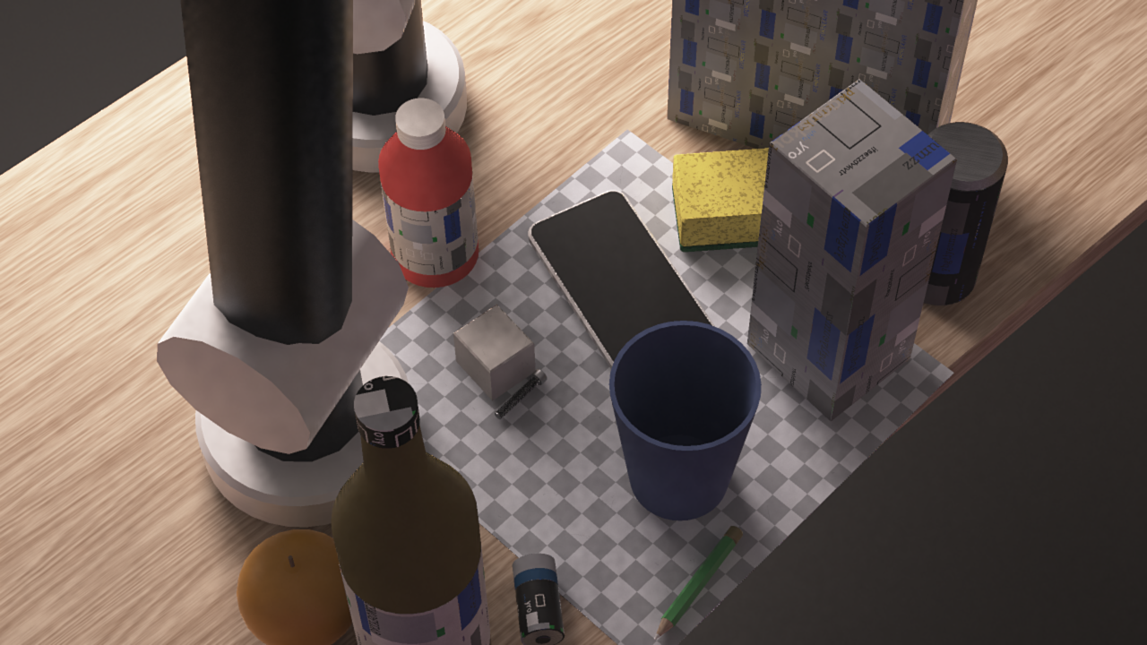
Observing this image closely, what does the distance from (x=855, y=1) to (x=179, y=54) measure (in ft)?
4.241

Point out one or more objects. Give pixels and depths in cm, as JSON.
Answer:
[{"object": "bolt", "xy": [521, 393], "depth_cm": 133.1}, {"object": "bottle", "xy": [428, 197], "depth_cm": 130.0}]

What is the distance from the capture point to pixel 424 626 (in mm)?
1106

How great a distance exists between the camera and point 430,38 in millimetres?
1457

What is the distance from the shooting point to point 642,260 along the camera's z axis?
4.541ft

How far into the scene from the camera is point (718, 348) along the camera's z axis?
1.241m

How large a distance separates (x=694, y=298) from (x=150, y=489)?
369mm

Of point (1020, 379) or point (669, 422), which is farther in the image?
point (1020, 379)

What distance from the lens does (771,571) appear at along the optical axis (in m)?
2.043

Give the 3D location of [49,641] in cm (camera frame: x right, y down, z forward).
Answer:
(-31.3, 19.1, 124.8)

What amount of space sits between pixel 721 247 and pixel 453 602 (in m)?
0.391

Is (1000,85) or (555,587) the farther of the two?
(1000,85)

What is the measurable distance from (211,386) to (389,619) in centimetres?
18.6

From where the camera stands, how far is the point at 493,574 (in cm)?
126.9

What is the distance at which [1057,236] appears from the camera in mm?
1403

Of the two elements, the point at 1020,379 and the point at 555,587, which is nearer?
the point at 555,587

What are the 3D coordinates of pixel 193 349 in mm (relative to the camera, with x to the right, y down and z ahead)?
(-212, 15, 1164)

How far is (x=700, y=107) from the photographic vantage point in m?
1.434
